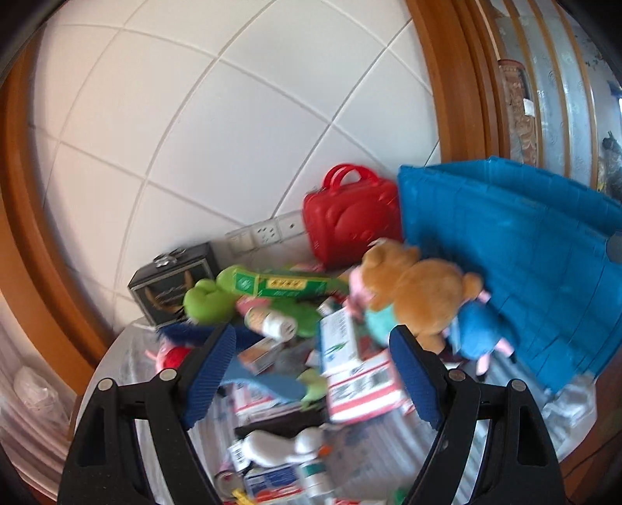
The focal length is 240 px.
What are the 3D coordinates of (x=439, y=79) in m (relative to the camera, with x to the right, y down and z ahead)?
(0.467, -0.660, 0.568)

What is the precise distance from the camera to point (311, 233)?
69.8cm

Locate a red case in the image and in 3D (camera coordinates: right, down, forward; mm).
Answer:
(350, 225), at (109, -101, 639)

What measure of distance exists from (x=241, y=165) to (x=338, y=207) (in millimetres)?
306

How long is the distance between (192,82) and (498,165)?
94.6 centimetres

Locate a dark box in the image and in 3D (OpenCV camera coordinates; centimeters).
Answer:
(170, 283), at (-39.1, 5.8, 58.8)

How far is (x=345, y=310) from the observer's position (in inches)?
16.98

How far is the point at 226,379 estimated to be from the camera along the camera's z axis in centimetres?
37.7

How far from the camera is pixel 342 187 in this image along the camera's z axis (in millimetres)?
654

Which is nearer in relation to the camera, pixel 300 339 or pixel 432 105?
pixel 300 339

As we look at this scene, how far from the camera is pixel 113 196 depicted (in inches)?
20.66

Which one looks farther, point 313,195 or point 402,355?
point 313,195

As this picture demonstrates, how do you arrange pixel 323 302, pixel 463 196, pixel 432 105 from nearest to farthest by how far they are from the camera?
pixel 463 196 → pixel 323 302 → pixel 432 105

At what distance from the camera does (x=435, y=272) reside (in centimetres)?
30.5

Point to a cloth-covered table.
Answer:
(388, 446)

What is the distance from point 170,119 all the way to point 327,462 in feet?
2.830

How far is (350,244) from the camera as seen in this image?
0.664 meters

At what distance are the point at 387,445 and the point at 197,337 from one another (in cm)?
43.1

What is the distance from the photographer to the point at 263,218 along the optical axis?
0.727 m

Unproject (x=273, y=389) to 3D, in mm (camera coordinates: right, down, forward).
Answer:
(-60, 210, 352)
